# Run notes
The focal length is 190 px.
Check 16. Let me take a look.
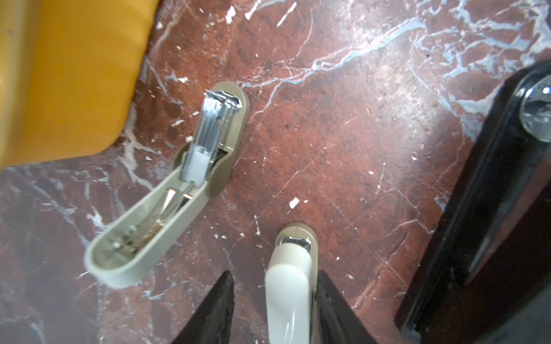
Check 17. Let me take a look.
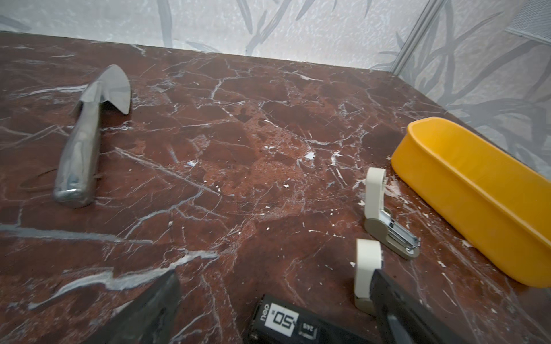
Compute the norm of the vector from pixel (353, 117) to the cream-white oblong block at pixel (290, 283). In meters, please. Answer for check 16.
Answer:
0.090 m
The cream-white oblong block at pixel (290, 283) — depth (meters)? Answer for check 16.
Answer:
0.085 m
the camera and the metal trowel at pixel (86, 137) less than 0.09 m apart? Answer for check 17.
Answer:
no
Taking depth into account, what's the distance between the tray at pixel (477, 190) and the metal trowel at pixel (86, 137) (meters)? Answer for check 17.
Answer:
0.438 m
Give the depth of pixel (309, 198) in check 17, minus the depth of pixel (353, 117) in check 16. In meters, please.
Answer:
0.138 m
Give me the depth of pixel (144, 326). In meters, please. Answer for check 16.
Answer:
0.171 m
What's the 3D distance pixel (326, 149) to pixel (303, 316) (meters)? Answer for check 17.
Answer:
0.246 m
